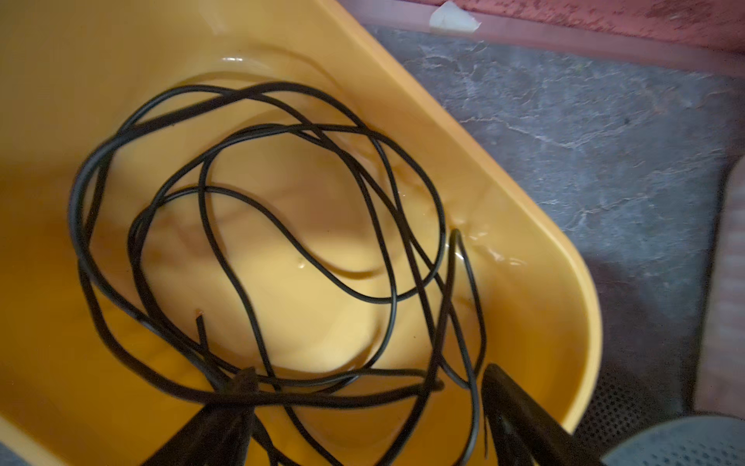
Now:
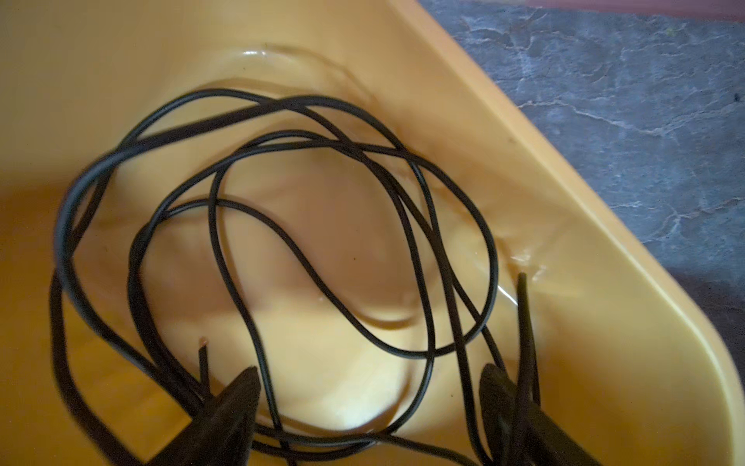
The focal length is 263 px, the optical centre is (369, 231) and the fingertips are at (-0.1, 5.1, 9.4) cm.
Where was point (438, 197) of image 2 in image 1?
[395, 173]
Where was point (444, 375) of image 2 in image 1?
[408, 320]
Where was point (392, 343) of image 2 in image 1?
[362, 292]
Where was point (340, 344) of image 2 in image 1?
[319, 298]
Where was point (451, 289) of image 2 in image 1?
[409, 244]
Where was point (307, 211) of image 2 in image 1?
[284, 192]
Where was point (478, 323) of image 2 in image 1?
[431, 271]
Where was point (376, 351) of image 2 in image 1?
[351, 302]
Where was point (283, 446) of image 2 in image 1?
[276, 389]
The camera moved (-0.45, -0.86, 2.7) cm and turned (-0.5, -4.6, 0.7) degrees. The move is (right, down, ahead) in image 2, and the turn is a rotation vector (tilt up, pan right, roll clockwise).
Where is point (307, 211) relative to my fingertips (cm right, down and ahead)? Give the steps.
Match in image 1: (284, 192)
Lens distortion: small, but non-square pixels can throw off triangulation
Depth ≈ 12.7 cm
Right of the camera = (x - centre x) × depth / focal length = (307 - 369) × 12.7 / 263 = -3.0 cm
Down from the camera = (y - centre y) × depth / focal length = (211 - 231) × 12.7 / 263 = -1.0 cm
From the fingertips = (right, down, depth) - fingertips = (-3.0, -1.0, 12.7) - (-0.1, 5.1, 9.4) = (-2.9, -6.1, 3.3) cm
Is that point where the fingertips would close? no
